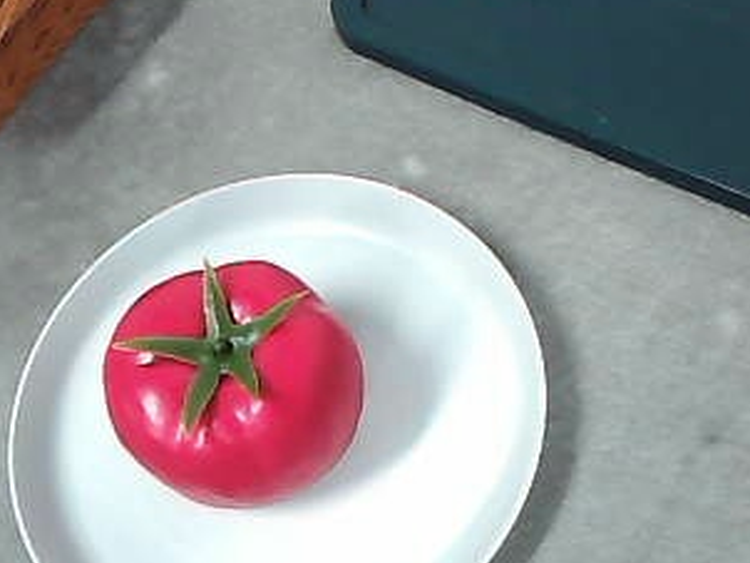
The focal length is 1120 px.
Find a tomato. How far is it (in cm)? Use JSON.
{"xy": [232, 373], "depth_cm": 32.9}
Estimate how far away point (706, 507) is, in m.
0.337
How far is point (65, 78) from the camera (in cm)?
48.8
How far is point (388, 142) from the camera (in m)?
0.425
